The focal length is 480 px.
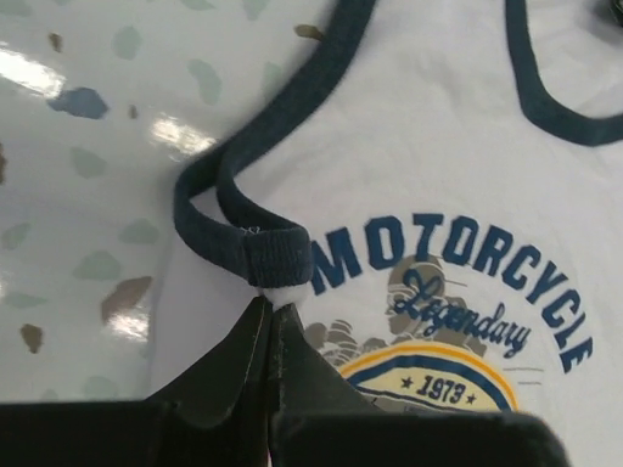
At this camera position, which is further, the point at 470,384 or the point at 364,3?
the point at 470,384

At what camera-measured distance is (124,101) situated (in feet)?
0.580

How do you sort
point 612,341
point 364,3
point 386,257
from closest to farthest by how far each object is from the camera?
point 364,3
point 386,257
point 612,341

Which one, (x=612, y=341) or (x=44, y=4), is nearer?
(x=44, y=4)

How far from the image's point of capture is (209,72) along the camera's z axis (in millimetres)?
187

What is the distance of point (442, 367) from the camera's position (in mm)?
271

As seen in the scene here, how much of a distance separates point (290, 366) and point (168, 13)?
0.482 feet

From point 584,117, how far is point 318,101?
168mm

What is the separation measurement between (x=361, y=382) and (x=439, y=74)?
0.160 metres

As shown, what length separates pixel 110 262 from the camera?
18.7cm

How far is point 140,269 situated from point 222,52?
0.093 metres

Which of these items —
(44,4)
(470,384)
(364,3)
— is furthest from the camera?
(470,384)

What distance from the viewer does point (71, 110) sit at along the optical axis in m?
0.170

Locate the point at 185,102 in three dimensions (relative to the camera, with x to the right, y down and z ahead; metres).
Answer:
(-0.050, -0.052, 0.186)

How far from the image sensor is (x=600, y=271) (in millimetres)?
307

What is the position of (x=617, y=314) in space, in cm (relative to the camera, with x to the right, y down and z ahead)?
(20.8, 5.5, 32.4)

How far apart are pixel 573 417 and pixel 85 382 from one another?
0.315 m

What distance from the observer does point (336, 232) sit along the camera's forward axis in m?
0.225

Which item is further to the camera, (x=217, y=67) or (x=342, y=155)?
(x=342, y=155)

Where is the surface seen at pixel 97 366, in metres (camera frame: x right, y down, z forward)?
(-0.089, 0.055, 0.194)

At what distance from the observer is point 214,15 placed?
18.3 centimetres

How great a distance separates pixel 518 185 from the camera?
264mm

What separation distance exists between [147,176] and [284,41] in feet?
0.259
